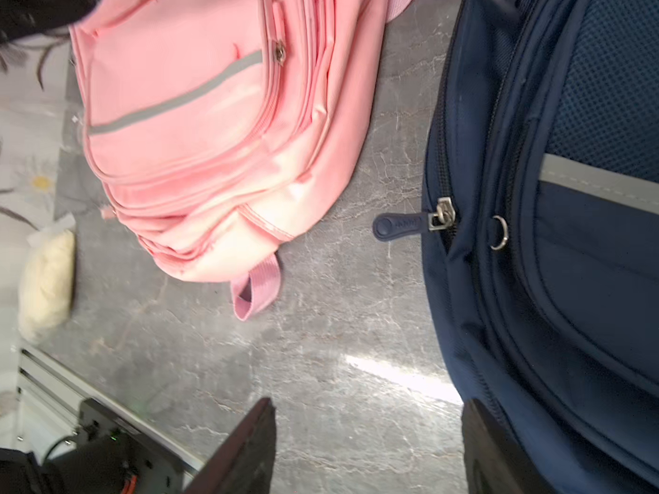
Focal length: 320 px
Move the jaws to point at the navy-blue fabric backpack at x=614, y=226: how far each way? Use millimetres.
106mm to the right, 32mm up
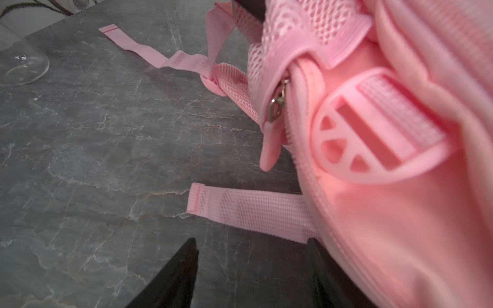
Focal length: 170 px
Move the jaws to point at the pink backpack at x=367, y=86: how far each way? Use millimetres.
50mm to the right, 78mm up
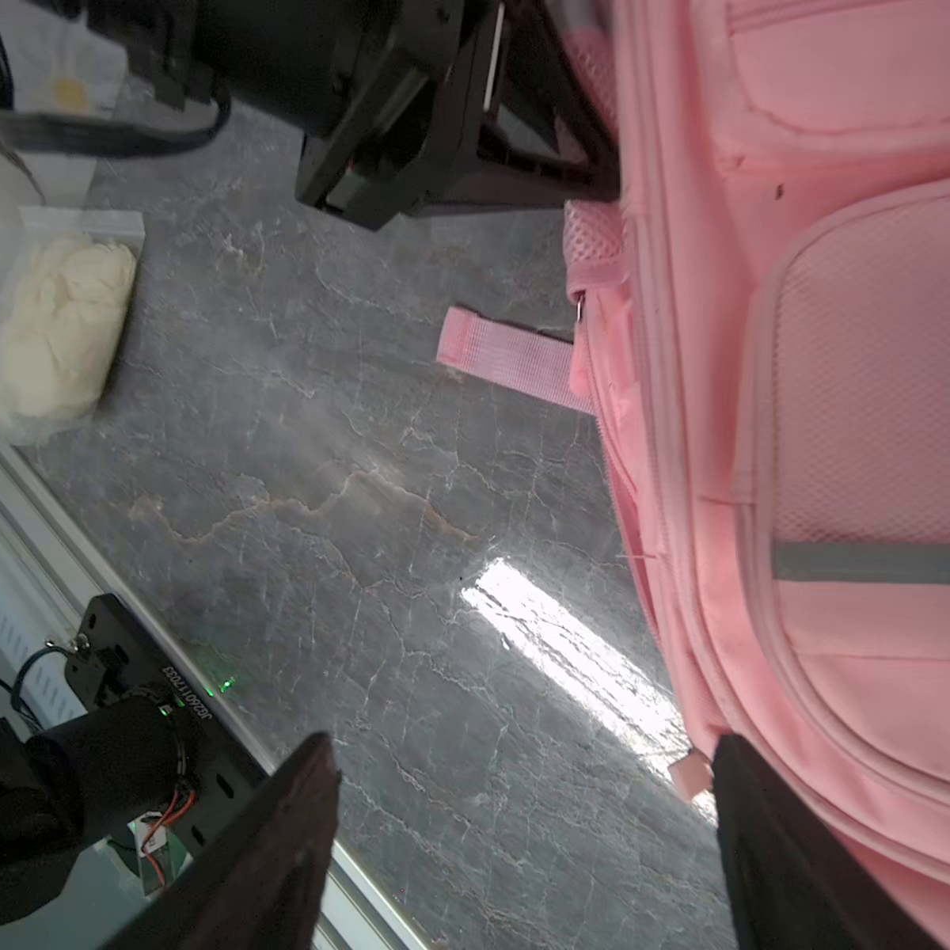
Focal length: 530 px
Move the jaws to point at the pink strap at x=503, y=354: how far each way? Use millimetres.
6mm to the left, 20mm up
